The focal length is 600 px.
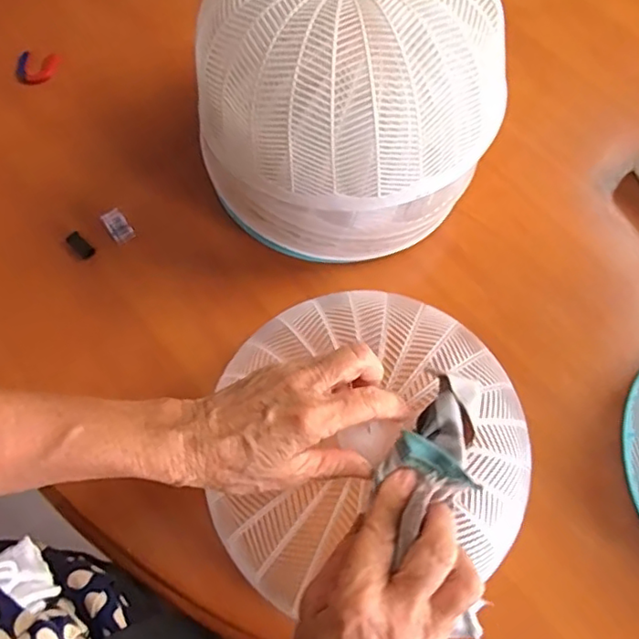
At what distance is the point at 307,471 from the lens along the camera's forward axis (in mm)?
350

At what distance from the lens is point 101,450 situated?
318 mm

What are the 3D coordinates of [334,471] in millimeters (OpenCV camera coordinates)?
(9, 89, 362)

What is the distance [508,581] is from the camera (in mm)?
474

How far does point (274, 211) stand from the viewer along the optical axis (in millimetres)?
483

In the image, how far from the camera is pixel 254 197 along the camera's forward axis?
486 millimetres

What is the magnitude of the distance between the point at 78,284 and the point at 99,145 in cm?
14.5

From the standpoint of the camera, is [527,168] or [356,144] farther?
[527,168]

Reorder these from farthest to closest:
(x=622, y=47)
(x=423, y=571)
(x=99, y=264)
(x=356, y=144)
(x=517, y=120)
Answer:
(x=622, y=47)
(x=517, y=120)
(x=99, y=264)
(x=356, y=144)
(x=423, y=571)

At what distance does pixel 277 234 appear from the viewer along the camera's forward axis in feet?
1.69

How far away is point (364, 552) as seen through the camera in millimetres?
329

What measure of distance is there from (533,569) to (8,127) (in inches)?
24.84

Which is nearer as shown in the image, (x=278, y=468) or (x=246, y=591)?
(x=278, y=468)

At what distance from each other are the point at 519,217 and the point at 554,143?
0.324ft

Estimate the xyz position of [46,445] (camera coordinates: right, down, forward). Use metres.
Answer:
(-0.141, 0.065, 0.314)

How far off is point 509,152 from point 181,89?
333mm

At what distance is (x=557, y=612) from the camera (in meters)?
0.46

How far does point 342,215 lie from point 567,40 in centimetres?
41.9

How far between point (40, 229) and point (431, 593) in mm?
455

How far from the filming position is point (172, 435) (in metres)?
0.33

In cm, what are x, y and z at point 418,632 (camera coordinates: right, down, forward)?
(5.1, 16.2, 32.2)

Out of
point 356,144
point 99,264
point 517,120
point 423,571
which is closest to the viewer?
point 423,571

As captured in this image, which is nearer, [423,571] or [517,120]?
[423,571]
